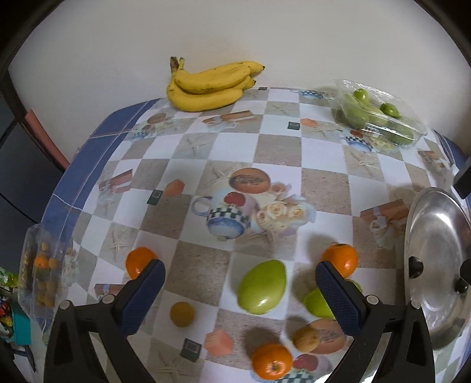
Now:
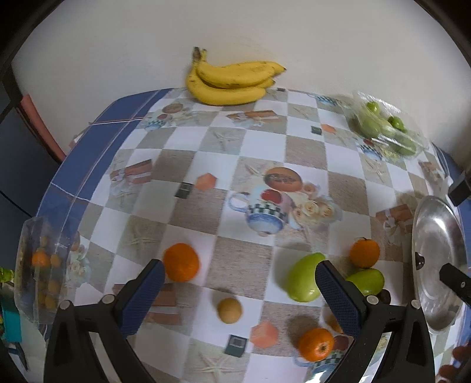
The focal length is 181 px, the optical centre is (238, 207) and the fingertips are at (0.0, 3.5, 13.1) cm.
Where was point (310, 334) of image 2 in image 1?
[262, 350]
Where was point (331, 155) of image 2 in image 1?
[307, 150]
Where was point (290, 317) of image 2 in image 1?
[247, 328]
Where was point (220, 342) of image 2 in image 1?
[177, 345]
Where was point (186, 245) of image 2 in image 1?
[147, 249]
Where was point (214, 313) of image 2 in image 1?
[170, 315]
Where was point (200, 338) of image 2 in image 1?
[159, 339]
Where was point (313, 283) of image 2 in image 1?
[264, 293]
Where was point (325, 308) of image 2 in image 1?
[288, 322]
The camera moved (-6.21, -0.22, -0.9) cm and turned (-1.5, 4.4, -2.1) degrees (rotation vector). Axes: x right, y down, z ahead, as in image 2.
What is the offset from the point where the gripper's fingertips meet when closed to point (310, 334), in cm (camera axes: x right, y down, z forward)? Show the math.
In image 1: (262, 350)
Lens distortion: too large to triangulate
Depth: about 12.8 cm
Right of the camera: about 6.7 cm
Down from the camera: about 11.8 cm
Offset = (right, down, depth) - fingertips = (6.7, 11.8, 12.8) - (0.0, 3.5, 13.1) = (6.7, 8.3, -0.3) cm
Between the fingers? no
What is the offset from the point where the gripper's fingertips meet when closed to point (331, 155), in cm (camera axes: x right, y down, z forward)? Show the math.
In image 1: (307, 150)
Lens distortion: too large to triangulate
Depth: about 25.2 cm
Right of the camera: about 14.6 cm
Down from the camera: about -8.3 cm
Offset = (right, down, depth) - fingertips = (14.6, -8.3, 25.2) - (0.0, 3.5, 13.1) = (14.6, -11.8, 12.1) cm
Between the fingers? no
